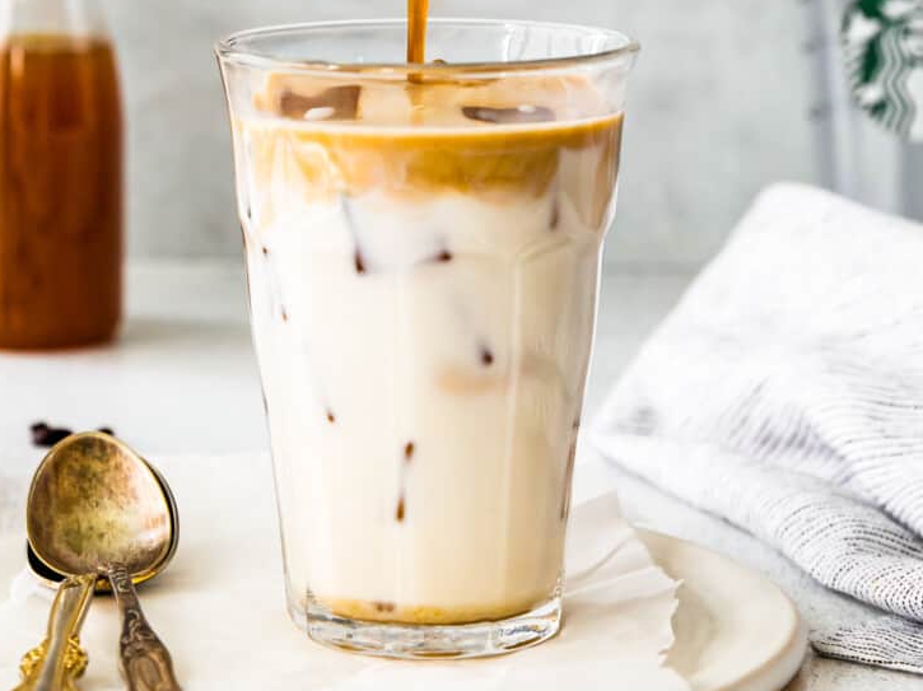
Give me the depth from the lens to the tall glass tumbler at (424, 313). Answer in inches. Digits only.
22.6
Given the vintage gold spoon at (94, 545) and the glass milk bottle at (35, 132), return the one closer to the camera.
vintage gold spoon
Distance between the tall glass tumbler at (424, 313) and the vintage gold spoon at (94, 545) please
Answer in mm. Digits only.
95
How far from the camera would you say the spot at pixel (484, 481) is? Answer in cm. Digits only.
58.4
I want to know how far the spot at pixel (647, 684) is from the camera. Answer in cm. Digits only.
55.2
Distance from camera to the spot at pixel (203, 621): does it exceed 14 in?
Yep
